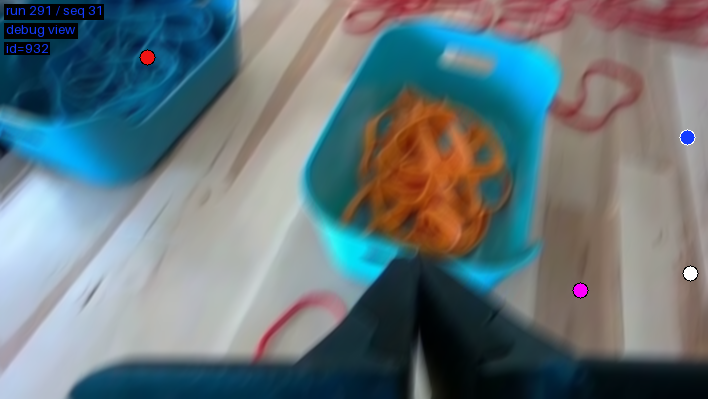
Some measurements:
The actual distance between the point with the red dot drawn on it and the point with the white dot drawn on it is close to thirty-four centimetres.
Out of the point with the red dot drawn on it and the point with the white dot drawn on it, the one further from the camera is the point with the red dot drawn on it.
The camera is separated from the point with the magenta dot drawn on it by twenty-two centimetres.
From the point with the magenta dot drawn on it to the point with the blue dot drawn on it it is sixteen centimetres.
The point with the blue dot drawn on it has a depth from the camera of twenty-eight centimetres.
